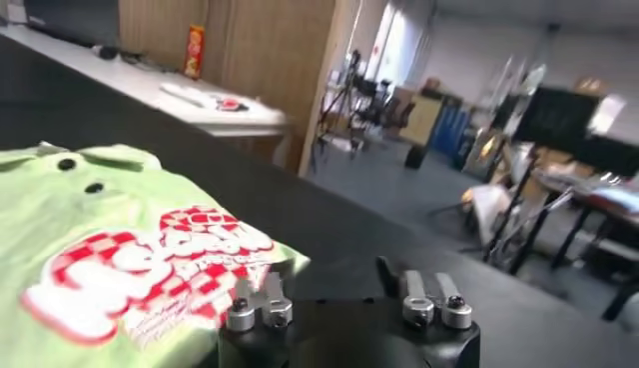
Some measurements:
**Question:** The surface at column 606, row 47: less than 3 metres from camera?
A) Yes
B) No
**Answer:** B

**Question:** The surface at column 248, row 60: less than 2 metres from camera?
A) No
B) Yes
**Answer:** B

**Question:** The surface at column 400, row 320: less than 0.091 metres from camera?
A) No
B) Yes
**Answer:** A

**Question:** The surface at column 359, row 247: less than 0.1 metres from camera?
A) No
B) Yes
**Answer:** A

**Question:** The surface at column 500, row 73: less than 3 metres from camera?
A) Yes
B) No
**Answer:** B

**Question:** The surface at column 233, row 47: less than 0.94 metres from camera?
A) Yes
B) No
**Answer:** B

